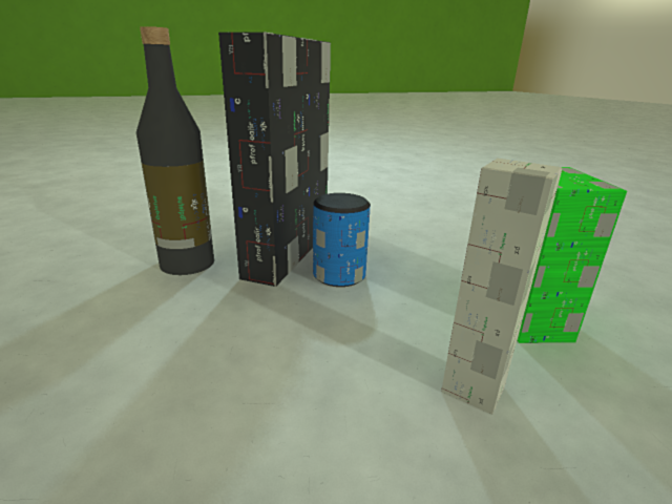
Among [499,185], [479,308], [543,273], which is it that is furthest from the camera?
[543,273]

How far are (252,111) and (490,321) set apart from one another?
32.6 cm

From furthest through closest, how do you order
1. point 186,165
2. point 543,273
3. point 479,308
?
1. point 186,165
2. point 543,273
3. point 479,308

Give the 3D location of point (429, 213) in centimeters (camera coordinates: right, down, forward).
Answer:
(18.9, -7.7, 81.9)

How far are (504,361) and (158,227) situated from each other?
0.440m

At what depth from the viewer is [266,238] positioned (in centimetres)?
51.1

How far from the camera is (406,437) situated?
1.071ft

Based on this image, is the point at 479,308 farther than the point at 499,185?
Yes

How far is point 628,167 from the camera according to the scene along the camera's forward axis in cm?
126.1

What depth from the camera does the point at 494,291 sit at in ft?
1.019

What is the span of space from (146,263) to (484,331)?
476 millimetres

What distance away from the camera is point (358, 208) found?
1.642ft

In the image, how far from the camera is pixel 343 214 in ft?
1.621

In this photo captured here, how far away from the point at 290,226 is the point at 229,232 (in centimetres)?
19.5

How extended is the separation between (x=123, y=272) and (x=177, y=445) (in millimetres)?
325

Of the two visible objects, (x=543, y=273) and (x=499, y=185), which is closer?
(x=499, y=185)

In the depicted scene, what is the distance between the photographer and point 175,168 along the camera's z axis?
19.66 inches

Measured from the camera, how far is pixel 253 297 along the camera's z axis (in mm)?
512

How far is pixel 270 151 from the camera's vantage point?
0.462 metres

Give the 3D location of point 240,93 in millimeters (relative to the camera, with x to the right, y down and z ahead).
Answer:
(-104, -173, 445)

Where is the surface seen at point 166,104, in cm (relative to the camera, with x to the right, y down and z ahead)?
(-20.0, -17.4, 48.1)

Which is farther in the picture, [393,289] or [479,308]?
[393,289]

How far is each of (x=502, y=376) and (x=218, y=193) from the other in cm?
73.1
